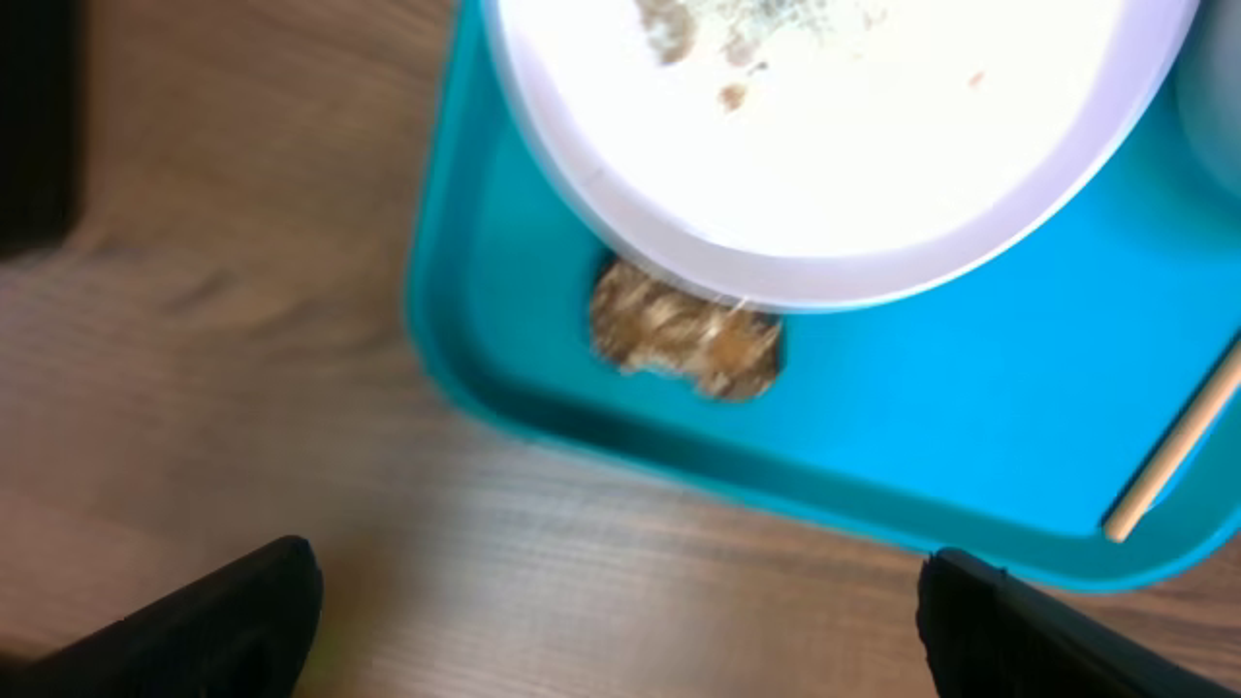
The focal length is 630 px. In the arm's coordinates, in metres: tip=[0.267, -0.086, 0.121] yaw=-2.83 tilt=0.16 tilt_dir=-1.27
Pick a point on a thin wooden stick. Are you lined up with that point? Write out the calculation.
Thin wooden stick: at (1152, 483)
Going straight down, the gripper lands at: (620, 355)
Offset right in the picture ≈ 0.197 m
Offset up in the picture ≈ -0.051 m
Picture right, in the arm's axes = (cos(yaw), sin(yaw)) = (cos(-2.83), sin(-2.83)) = (-0.952, -0.307)
Picture up, in the arm's axes = (-sin(yaw), cos(yaw)) = (0.307, -0.952)
Move = offset right · picture right + offset up · picture up = 0.197 · (-0.952, -0.307) + (-0.051) · (0.307, -0.952) = (-0.203, -0.012) m
New position = tip + move = (0.267, -0.086) + (-0.203, -0.012) = (0.064, -0.098) m
Length of the move = √((-0.203)² + (-0.012)²) = 0.203 m
Lined up (within 0.02 m)? 0.203 ≥ 0.02, so no
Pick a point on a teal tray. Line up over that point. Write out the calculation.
Teal tray: at (962, 417)
Going straight down, the gripper lands at: (620, 355)
Offset right in the picture ≈ 0.124 m
Offset up in the picture ≈ -0.027 m
Picture right, in the arm's axes = (cos(yaw), sin(yaw)) = (cos(-2.83), sin(-2.83)) = (-0.952, -0.307)
Picture up, in the arm's axes = (-sin(yaw), cos(yaw)) = (0.307, -0.952)
Move = offset right · picture right + offset up · picture up = 0.124 · (-0.952, -0.307) + (-0.027) · (0.307, -0.952) = (-0.126, -0.012) m
New position = tip + move = (0.267, -0.086) + (-0.126, -0.012) = (0.141, -0.098) m
Length of the move = √((-0.126)² + (-0.012)²) = 0.127 m
Lined up to begin with (within 0.02 m)? 0.127 ≥ 0.02, so no
